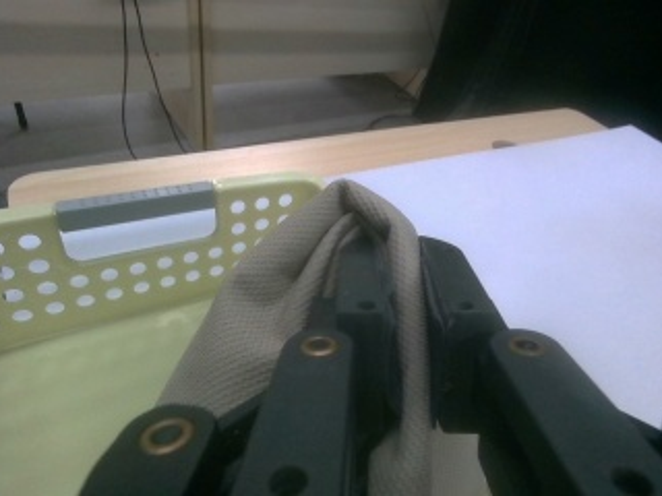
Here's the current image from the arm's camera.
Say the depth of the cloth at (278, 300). 0.105 m
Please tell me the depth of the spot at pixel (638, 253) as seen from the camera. 0.423 m
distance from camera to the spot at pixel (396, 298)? 0.088 m
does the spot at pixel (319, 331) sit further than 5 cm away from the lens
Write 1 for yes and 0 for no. 1
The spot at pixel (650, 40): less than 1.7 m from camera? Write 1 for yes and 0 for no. 1
